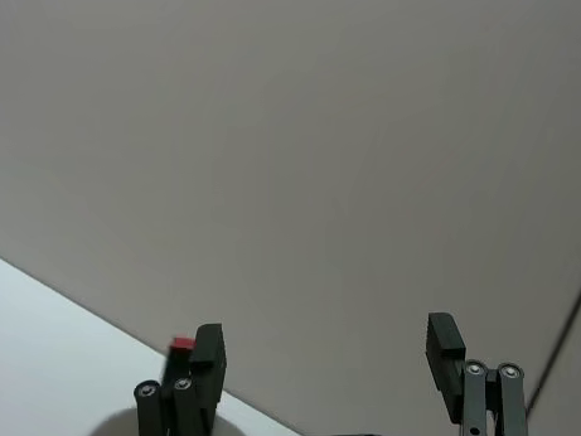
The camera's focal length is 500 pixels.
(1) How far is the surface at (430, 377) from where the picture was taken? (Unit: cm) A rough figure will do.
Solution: 38 cm.
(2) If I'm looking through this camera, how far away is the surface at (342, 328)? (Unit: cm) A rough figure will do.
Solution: 41 cm.
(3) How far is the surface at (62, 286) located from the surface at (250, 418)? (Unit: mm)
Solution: 255 mm.
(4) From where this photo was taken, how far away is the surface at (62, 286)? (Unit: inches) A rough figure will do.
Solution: 21 in.
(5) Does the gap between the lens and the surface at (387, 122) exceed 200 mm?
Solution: Yes.
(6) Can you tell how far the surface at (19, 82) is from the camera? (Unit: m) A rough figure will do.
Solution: 0.51 m.
